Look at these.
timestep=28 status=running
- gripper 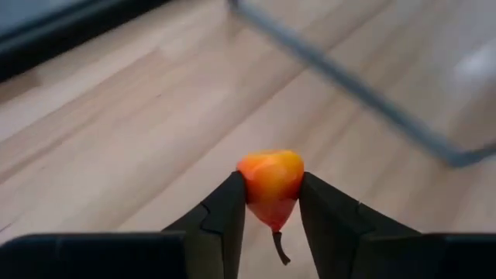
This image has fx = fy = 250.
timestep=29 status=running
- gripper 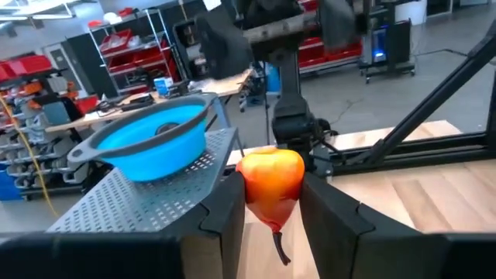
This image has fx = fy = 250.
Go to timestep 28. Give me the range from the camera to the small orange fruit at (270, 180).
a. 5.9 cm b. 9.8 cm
b. 9.8 cm
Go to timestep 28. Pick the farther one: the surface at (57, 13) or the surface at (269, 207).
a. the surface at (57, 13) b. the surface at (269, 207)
a. the surface at (57, 13)
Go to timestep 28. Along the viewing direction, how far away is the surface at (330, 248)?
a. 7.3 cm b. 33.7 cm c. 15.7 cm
a. 7.3 cm
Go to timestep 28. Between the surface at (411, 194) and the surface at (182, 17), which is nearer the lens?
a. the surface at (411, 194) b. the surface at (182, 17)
a. the surface at (411, 194)
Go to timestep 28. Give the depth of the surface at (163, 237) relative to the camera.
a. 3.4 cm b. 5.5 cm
a. 3.4 cm
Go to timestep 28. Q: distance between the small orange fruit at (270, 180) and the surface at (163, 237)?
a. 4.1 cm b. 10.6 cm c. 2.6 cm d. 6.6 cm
d. 6.6 cm
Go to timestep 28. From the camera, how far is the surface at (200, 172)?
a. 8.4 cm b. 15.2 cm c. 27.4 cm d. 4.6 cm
b. 15.2 cm
